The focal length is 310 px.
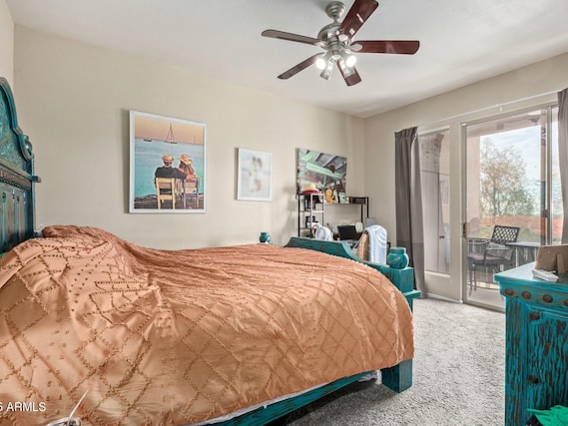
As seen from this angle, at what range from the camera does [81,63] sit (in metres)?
2.92

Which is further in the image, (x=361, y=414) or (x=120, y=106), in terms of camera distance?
(x=120, y=106)

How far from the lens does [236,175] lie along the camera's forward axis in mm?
3818

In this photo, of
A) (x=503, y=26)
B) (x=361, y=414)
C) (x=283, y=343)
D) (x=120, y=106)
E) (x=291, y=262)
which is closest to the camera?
(x=283, y=343)

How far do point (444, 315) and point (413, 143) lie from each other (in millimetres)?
2314

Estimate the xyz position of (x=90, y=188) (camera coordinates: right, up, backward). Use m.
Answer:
(-1.83, 0.24, -2.96)

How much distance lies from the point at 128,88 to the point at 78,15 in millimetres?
714

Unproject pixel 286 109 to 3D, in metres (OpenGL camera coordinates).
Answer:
(0.05, 1.45, -4.26)

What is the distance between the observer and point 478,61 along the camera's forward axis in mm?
3098

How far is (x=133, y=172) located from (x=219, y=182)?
933 mm

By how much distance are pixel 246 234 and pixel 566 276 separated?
10.4 feet

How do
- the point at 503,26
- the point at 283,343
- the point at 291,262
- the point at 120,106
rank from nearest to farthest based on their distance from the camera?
the point at 283,343, the point at 291,262, the point at 503,26, the point at 120,106

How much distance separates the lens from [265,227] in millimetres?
4070

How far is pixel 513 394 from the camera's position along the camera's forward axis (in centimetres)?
118

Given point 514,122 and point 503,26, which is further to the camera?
point 514,122

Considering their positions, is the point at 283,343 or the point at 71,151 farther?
the point at 71,151

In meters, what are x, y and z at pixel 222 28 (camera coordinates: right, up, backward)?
(-0.53, 1.59, -2.64)

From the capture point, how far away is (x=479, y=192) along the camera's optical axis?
12.2ft

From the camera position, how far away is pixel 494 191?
3.60 m

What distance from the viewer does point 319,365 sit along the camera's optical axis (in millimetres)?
1384

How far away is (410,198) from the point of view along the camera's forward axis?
14.0 feet

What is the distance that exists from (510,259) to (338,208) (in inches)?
91.4

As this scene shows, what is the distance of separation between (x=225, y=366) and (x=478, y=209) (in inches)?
148
